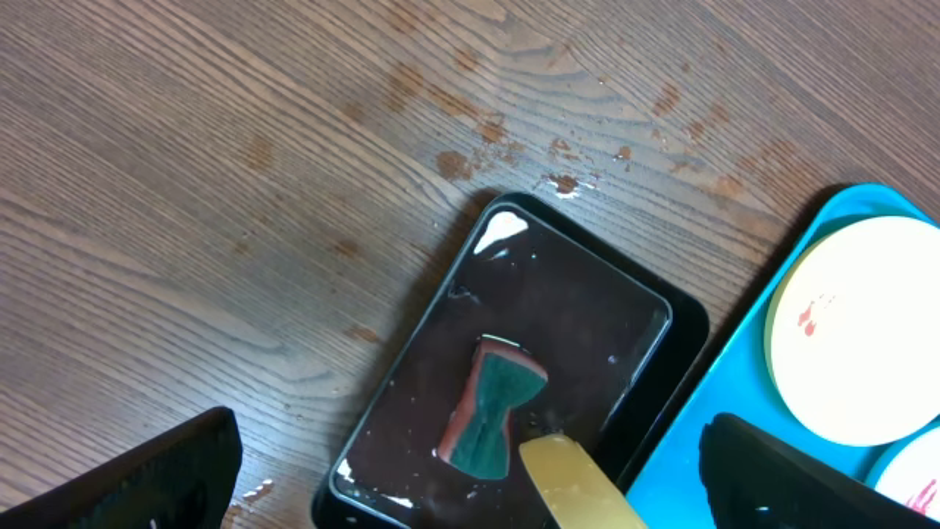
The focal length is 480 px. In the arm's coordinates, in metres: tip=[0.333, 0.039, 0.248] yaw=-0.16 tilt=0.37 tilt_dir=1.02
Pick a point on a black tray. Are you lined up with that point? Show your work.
Black tray: pixel (426, 368)
Where the gripper would land: (418, 272)
Offset right in the picture ≈ 0.006 m
Offset up in the picture ≈ -0.071 m
Picture right, in the arm's axes = (cos(yaw), sin(yaw)) = (cos(-0.16), sin(-0.16)) = (0.987, -0.159)
Picture up, in the arm's axes = (-sin(yaw), cos(yaw)) = (0.159, 0.987)
Move = offset right * picture right + offset up * picture up = 0.006 * (0.987, -0.159) + (-0.071) * (0.159, 0.987) = (-0.005, -0.071) m
New position = tip + move = (0.333, 0.039) + (-0.005, -0.071) = (0.328, -0.032) m
Distance to move = sqrt((-0.005)^2 + (-0.071)^2) = 0.071 m
Lined up (within 0.02 m)? 0.071 >= 0.02, so no
